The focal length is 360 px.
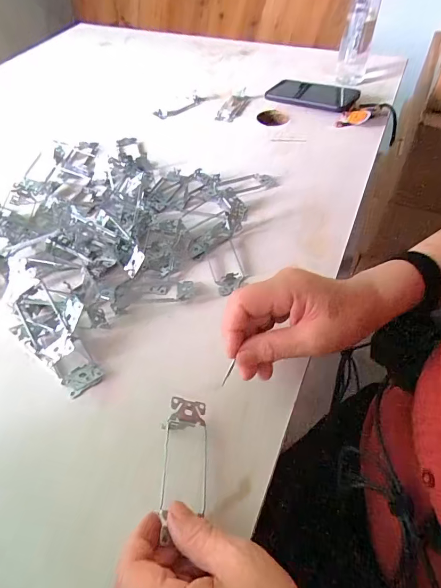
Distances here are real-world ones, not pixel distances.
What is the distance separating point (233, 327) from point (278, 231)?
22.1 centimetres

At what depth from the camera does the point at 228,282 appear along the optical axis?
0.414m

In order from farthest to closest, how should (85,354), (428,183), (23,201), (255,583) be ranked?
(428,183) → (23,201) → (85,354) → (255,583)

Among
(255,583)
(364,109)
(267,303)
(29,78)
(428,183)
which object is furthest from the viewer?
(29,78)

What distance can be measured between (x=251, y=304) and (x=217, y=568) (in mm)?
171

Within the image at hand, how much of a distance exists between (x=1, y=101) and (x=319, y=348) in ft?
3.372

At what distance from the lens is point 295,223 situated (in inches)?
18.79

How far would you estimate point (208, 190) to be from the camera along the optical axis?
0.519m

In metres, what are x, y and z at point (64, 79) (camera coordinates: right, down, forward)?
(-0.406, -0.558, 0.920)

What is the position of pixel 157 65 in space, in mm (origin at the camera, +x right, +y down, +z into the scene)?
(-154, -561, 869)

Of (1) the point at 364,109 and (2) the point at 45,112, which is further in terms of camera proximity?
(2) the point at 45,112

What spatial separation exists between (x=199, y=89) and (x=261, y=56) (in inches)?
6.51

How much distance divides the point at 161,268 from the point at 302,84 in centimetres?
51.0

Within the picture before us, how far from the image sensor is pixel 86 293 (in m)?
0.409

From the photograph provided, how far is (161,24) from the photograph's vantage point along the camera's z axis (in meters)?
1.618

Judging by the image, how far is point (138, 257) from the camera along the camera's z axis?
41.3cm

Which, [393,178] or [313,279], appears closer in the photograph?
[313,279]

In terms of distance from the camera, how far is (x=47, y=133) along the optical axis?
95.7cm

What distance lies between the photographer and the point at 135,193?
0.483 metres

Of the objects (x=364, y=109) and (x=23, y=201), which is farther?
(x=364, y=109)

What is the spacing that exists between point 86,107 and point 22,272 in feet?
2.380

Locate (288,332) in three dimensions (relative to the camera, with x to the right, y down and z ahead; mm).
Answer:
(55, 32, 289)

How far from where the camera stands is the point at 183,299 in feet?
1.313
